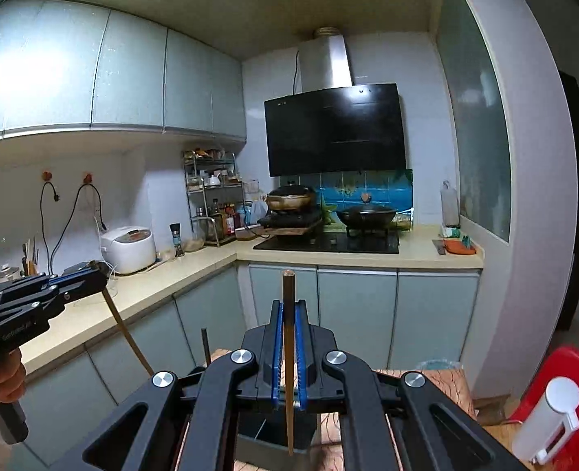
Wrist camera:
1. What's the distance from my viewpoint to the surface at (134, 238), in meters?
1.04
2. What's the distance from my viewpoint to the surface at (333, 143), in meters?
1.39
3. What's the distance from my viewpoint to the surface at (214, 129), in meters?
1.41
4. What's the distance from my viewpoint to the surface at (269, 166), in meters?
1.72
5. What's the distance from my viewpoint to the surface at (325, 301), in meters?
1.15
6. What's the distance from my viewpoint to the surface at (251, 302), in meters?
1.33
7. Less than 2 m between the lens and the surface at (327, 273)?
Yep.
